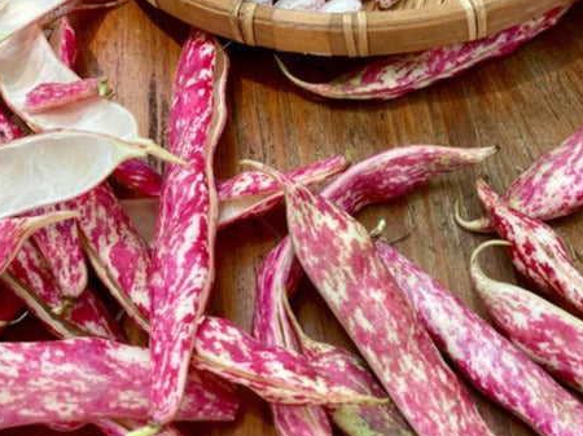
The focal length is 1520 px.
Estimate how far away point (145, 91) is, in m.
0.575
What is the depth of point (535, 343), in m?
0.480
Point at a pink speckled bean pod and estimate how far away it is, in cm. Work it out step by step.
Location: (184, 220)
Edges: (165, 422), (204, 34)
Apparent size = √((204 − 165)² + (422 − 34)²) = 390 px
Real size ≈ 12.8 cm
Distance from the camera = focal length × real size / apparent size = 1520 × 12.8 / 390 = 49.9 cm
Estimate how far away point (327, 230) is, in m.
0.486
